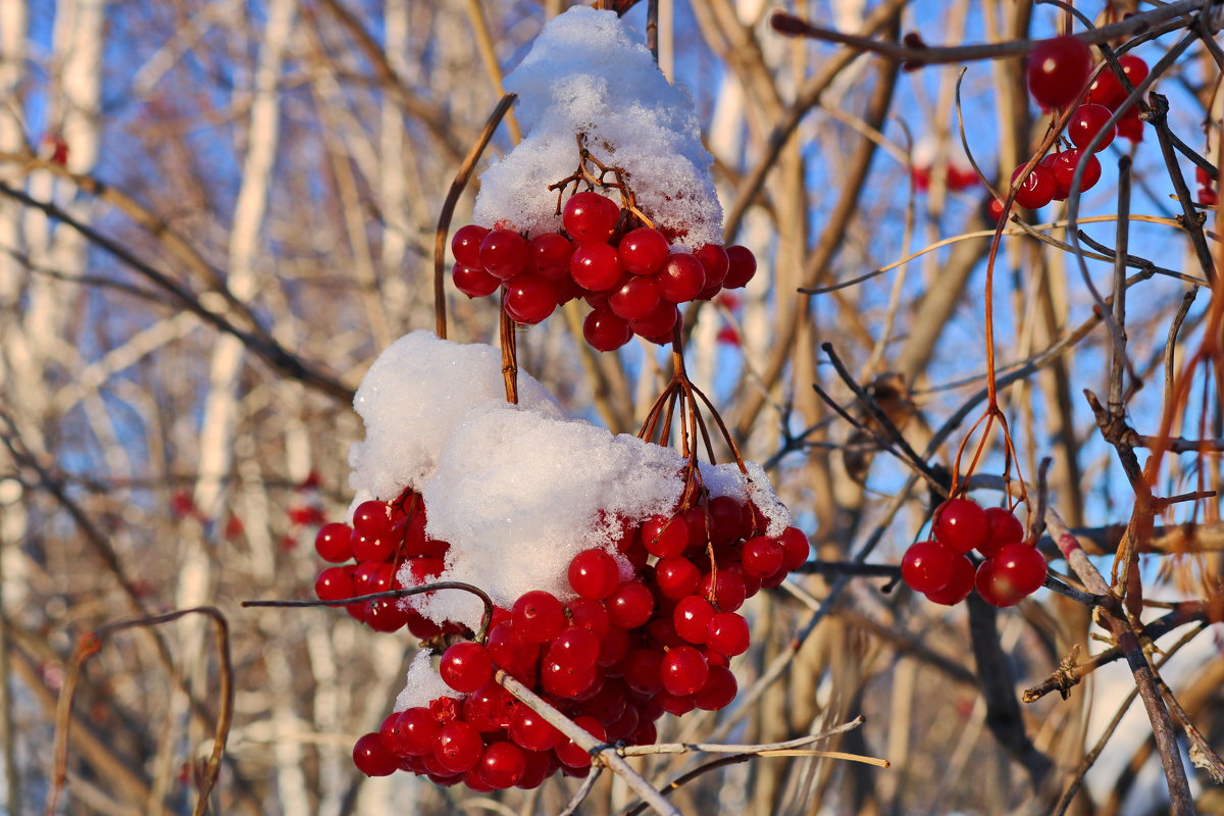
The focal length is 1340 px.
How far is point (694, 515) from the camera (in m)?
0.22
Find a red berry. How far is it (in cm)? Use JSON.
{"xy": [1058, 71], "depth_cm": 17.2}
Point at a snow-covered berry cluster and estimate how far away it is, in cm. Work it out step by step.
Position in the image: (598, 271)
Endpoints: (455, 259), (747, 282)
Apparent span = √((747 − 455)² + (282 − 259)²) = 293 px
Real span ≈ 4.8 cm
Distance = focal length × real span / apparent span = 1340 × 4.8 / 293 = 22.0 cm
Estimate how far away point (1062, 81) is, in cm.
17.2
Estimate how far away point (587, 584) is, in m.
0.21
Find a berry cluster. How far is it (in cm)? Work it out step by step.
Position in the image: (596, 651)
Endpoints: (365, 772), (798, 529)
Apparent span = √((798 − 365)² + (772 − 529)²) = 497 px
Real span ≈ 8.2 cm
Distance = focal length × real span / apparent span = 1340 × 8.2 / 497 = 22.1 cm
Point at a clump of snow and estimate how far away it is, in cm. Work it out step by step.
Position in the image: (532, 501)
Endpoints: (400, 574), (672, 449)
Apparent span = √((672 − 400)² + (574 − 449)²) = 299 px
Real span ≈ 5.0 cm
Distance = focal length × real span / apparent span = 1340 × 5.0 / 299 = 22.4 cm
